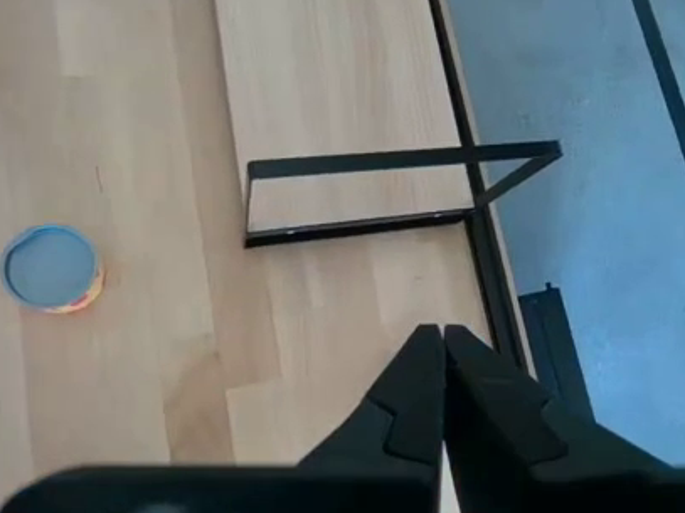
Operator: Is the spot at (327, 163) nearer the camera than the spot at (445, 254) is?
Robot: yes
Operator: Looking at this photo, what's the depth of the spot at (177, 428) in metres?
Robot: 0.433 m
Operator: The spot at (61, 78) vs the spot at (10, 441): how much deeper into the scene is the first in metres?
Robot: 0.067 m
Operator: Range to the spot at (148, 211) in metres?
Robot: 0.467 m
